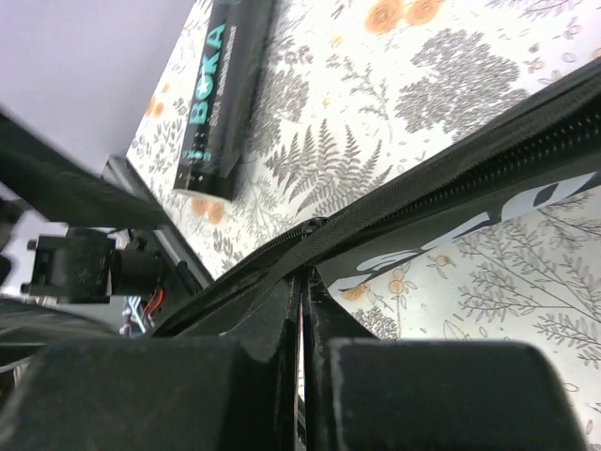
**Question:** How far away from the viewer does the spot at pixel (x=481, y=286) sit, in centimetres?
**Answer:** 25.8

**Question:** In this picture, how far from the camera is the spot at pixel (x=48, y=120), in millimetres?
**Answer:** 600

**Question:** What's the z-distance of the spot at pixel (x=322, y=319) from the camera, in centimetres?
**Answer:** 8.9

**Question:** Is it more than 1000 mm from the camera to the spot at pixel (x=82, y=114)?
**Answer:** No

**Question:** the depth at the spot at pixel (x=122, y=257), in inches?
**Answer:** 18.2

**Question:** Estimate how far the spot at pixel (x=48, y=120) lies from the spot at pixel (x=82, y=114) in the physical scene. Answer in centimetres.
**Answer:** 5.1

